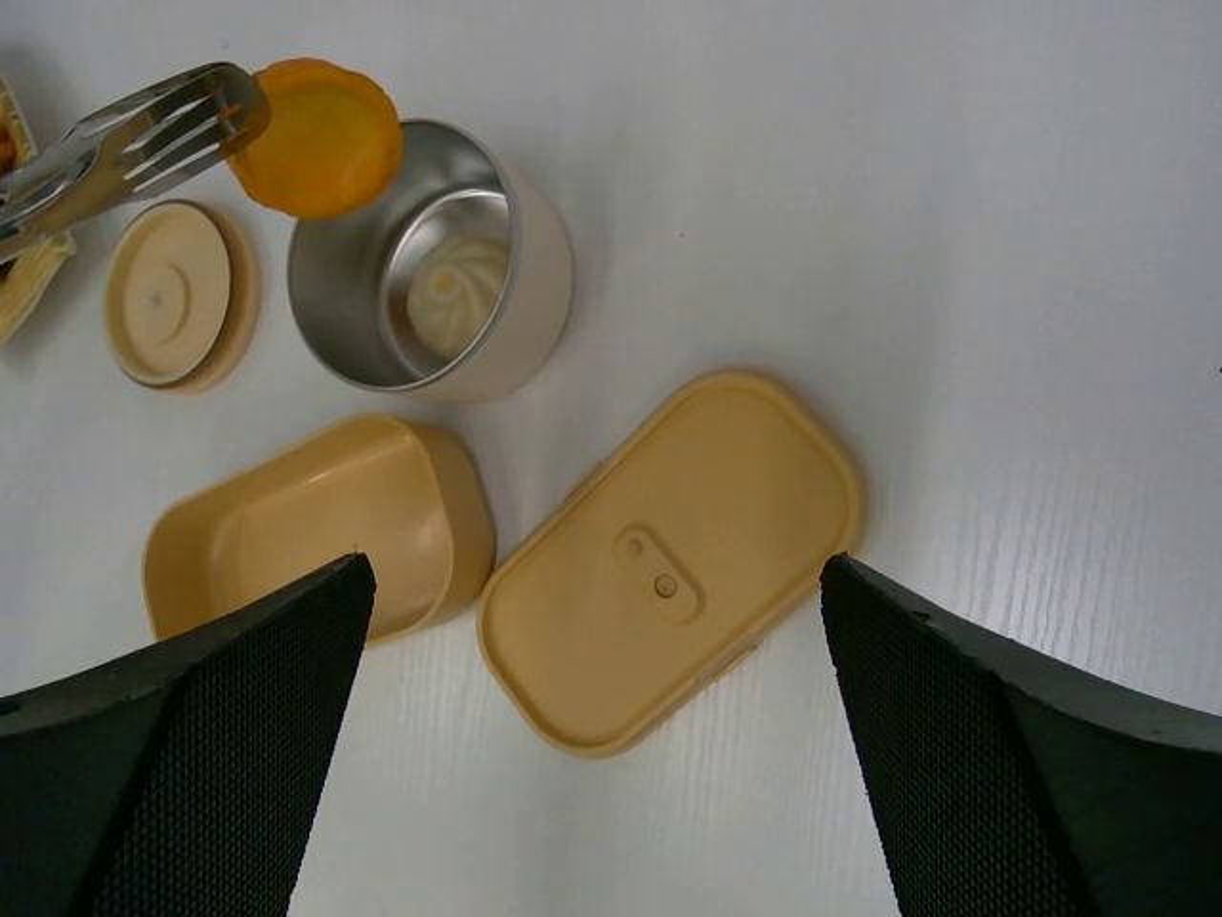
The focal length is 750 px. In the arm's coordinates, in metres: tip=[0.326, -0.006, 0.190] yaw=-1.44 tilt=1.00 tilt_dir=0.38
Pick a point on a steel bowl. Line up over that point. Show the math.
Steel bowl: at (354, 262)
Where the gripper would land: (744, 547)
Error right in the image ~ -0.182 m
Error up in the image ~ 0.134 m
Image right, in the arm's axes = (cos(yaw), sin(yaw)) = (cos(-1.44), sin(-1.44)) = (0.130, -0.991)
Image up, in the arm's axes = (-sin(yaw), cos(yaw)) = (0.991, 0.130)
Move = error right * image right + error up * image up = -0.182 * (0.130, -0.991) + 0.134 * (0.991, 0.130) = (0.109, 0.198) m
New position = tip + move = (0.326, -0.006) + (0.109, 0.198) = (0.435, 0.192) m
Length of the move = sqrt(0.109**2 + 0.198**2) = 0.226 m
Lined up before the move (within 0.02 m)? 0.226 >= 0.02, so no
